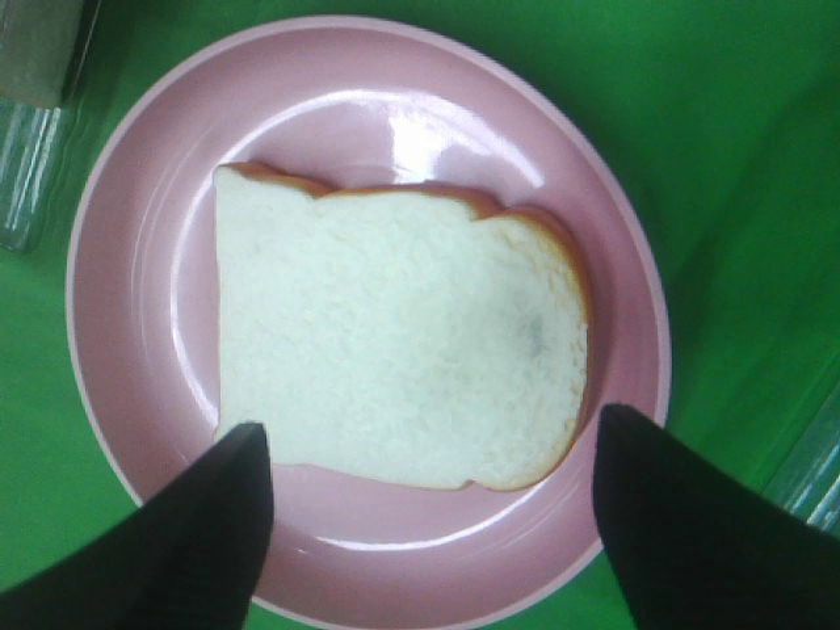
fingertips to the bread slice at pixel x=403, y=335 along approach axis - 4 inches
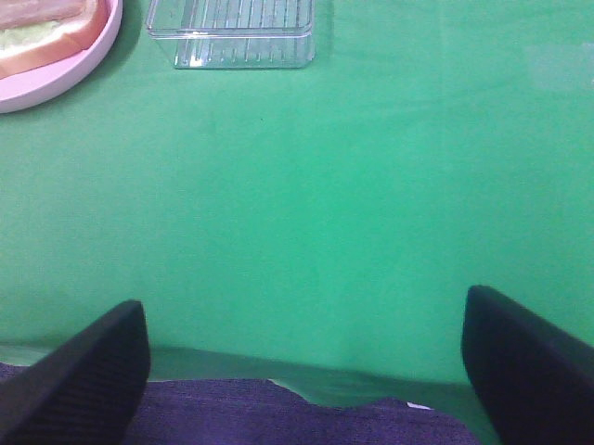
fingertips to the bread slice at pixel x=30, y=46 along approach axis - 13 inches
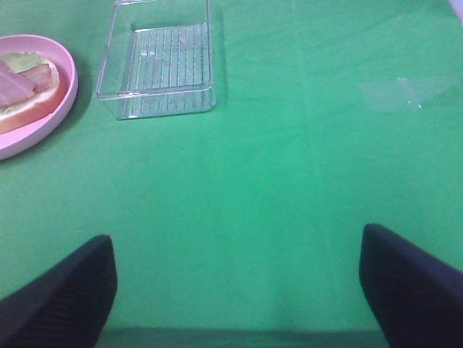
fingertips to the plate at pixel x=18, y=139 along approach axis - 11 inches
